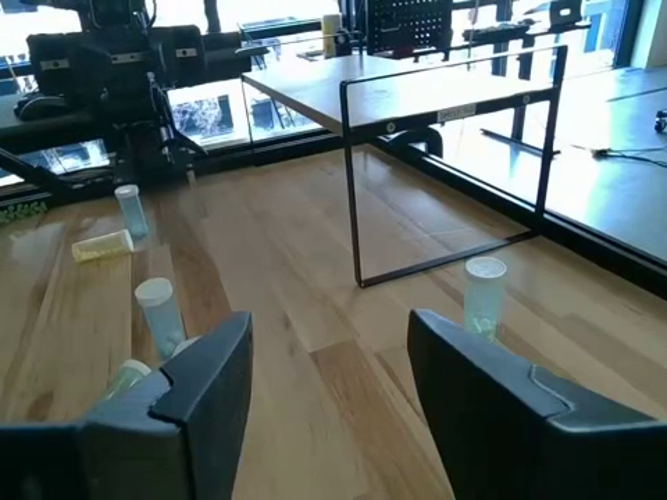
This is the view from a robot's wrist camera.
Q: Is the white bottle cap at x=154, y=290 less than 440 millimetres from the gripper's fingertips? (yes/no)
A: Yes.
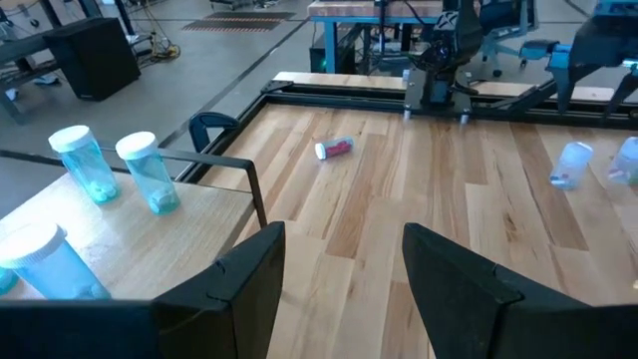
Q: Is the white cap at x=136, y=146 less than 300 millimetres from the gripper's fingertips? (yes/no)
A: Yes.
